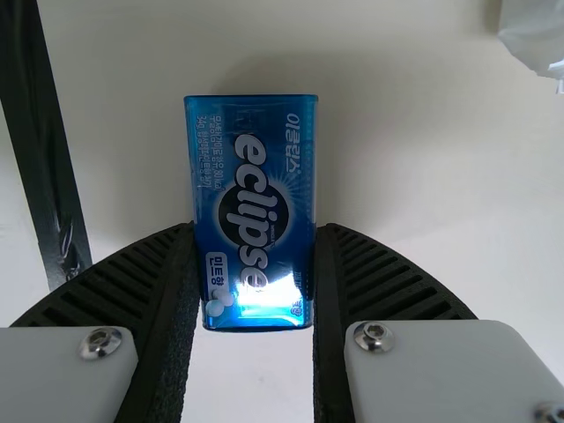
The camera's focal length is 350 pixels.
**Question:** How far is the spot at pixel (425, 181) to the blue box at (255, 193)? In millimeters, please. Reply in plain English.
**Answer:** About 74 millimetres.

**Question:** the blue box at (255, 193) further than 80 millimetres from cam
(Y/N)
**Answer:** Y

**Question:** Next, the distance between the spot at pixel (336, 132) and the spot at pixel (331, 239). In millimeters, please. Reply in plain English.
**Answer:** Close to 44 millimetres.

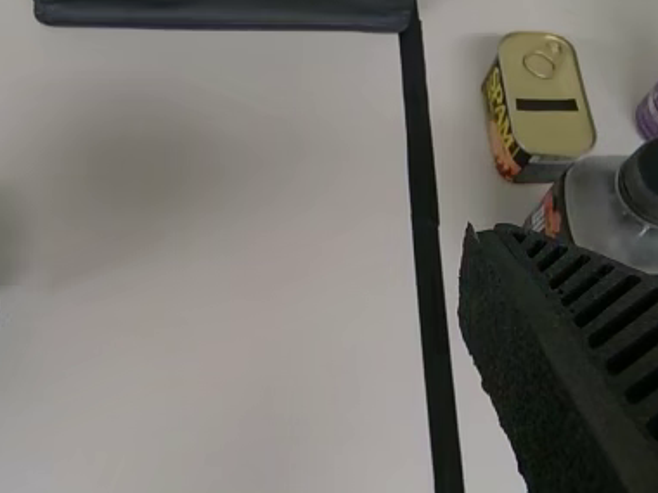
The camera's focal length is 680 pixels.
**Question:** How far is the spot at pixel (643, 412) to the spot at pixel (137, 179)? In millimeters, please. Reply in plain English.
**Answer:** About 442 millimetres.

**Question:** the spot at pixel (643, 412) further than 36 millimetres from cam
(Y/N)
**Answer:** Y

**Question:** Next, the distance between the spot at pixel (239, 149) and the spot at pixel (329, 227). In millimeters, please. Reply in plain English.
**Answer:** Close to 89 millimetres.

